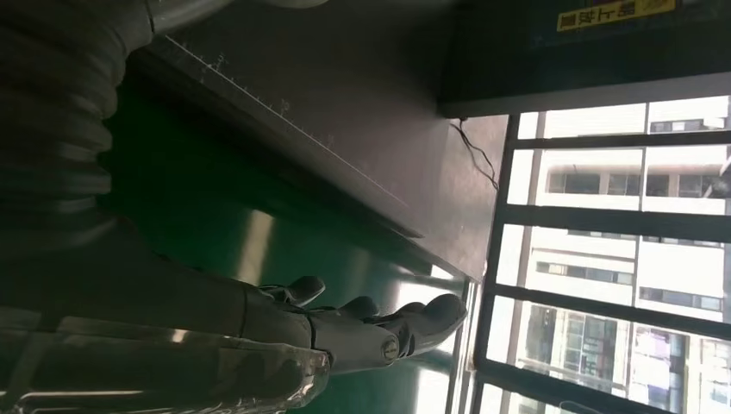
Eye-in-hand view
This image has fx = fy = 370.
Q: Along the camera's optical axis, how much farther is point x=600, y=35 than point x=154, y=62?
A: roughly 14 centimetres
Q: Which is nearer to us in this shot, point x=647, y=48 or point x=209, y=25?
A: point x=209, y=25
Q: camera to point x=535, y=74 distance pls
A: roughly 34 centimetres
Q: i need the depth for point x=513, y=82
A: roughly 35 centimetres
